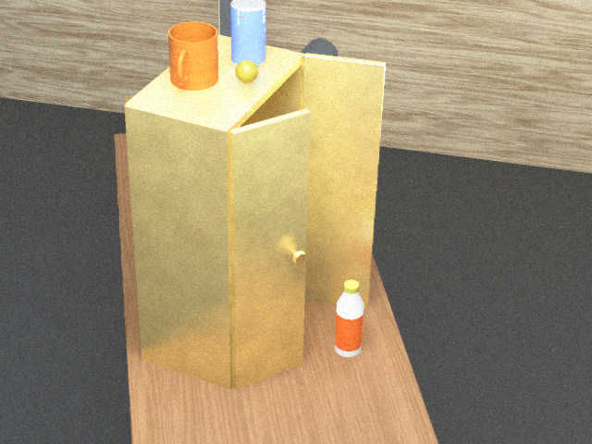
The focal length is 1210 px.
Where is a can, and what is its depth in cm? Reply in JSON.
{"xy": [248, 30], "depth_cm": 224.8}
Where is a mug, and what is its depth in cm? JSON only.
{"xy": [193, 55], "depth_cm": 217.6}
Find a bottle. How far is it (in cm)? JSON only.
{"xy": [349, 321], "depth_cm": 246.9}
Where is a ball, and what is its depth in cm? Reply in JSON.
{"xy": [246, 71], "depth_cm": 221.4}
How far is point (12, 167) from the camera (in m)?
4.885
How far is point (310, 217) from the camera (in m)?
2.551
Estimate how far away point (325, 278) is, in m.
2.632
